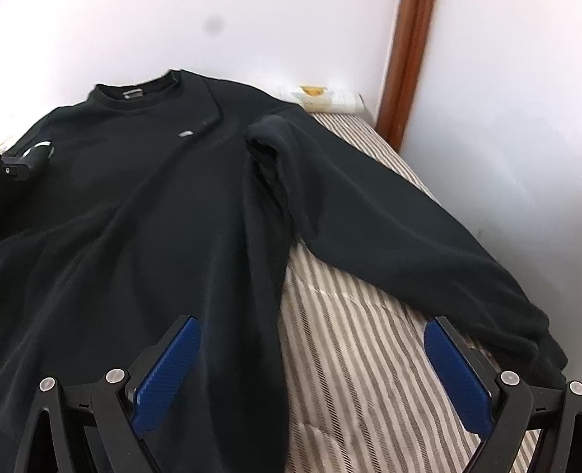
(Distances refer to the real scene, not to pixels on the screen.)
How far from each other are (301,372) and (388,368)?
6.1 centimetres

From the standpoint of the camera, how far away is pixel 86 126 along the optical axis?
14.42 inches

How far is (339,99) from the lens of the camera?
0.488m

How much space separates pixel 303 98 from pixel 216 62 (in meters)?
0.182

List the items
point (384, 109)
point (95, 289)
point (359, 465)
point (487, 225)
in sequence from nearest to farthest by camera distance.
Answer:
point (359, 465), point (95, 289), point (487, 225), point (384, 109)

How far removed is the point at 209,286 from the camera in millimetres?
183

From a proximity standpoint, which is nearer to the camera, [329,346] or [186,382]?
[186,382]

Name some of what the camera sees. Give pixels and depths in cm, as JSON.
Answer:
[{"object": "striped mattress", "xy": [351, 362], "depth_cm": 17.5}]

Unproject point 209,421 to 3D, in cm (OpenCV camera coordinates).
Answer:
(-4.4, 9.5, 11.8)

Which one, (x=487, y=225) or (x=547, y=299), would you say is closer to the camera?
(x=547, y=299)

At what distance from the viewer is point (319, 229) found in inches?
9.99

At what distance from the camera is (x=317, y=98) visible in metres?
0.478

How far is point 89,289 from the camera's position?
17.1 centimetres

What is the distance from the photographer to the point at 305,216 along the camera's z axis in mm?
246

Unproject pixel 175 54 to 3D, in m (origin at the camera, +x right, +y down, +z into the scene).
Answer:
(-0.222, -0.337, 0.407)

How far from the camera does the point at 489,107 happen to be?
0.312 metres

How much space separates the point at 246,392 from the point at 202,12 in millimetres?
556

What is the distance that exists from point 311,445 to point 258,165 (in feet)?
0.801
